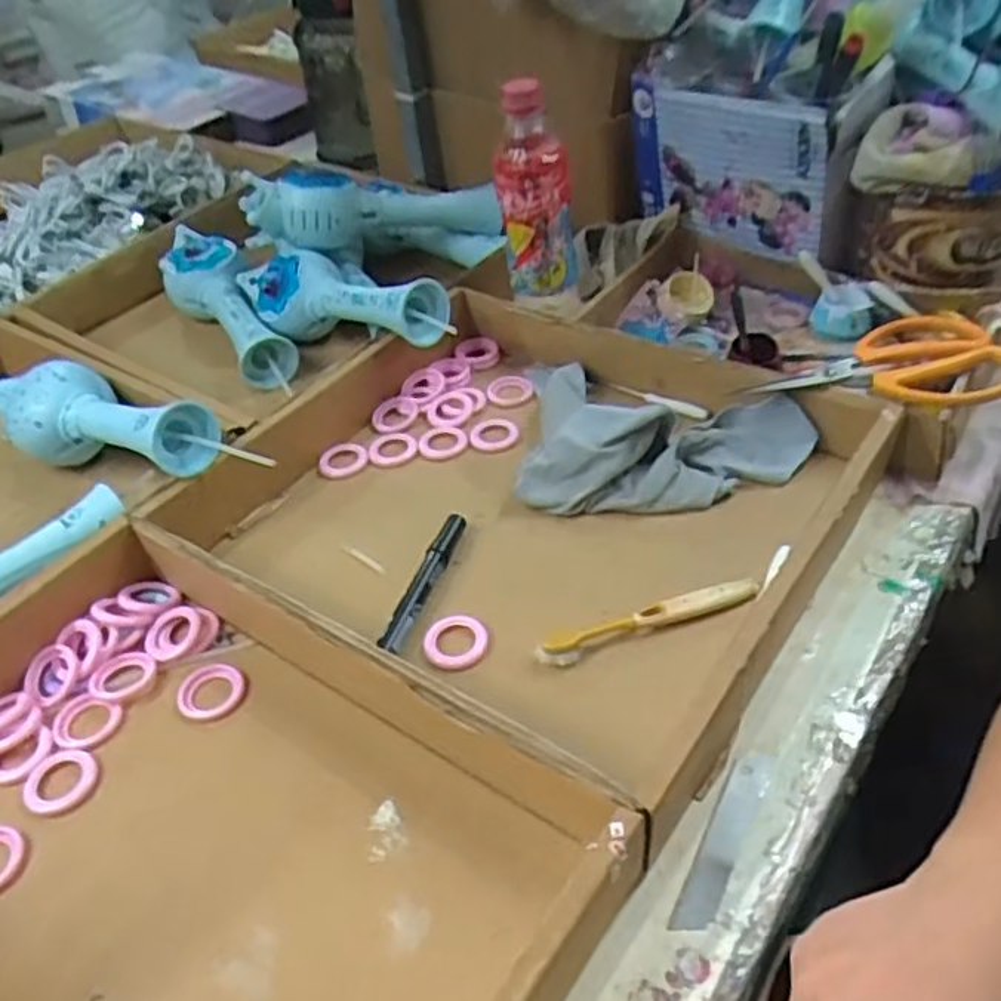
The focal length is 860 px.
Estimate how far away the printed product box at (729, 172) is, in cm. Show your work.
Edges: (659, 172), (826, 172)
Physical span across the view ≈ 14.5 cm
Span in pixels = 826 − 659 = 167 px
Distance = focal length × physical span ÷ span in pixels = 860 × 14.5 ÷ 167 = 74.7 cm
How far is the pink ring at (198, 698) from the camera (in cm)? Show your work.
Edges: (177, 691), (247, 691)
Physical span across the view ≈ 4.0 cm
Span in pixels = 247 − 177 = 70 px
Distance = focal length × physical span ÷ span in pixels = 860 × 4.0 ÷ 70 = 49.1 cm
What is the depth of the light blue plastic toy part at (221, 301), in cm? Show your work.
Edges: (172, 241), (297, 373)
Physical span across the view ≈ 16.5 cm
Span in pixels = √((297 − 172)² + (373 − 241)²) = 182 px
Distance = focal length × physical span ÷ span in pixels = 860 × 16.5 ÷ 182 = 78.0 cm
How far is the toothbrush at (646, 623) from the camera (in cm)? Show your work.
Edges: (537, 660), (758, 583)
Physical span across the view ≈ 13.7 cm
Span in pixels = √((758 − 537)² + (660 − 583)²) = 234 px
Distance = focal length × physical span ÷ span in pixels = 860 × 13.7 ÷ 234 = 50.4 cm
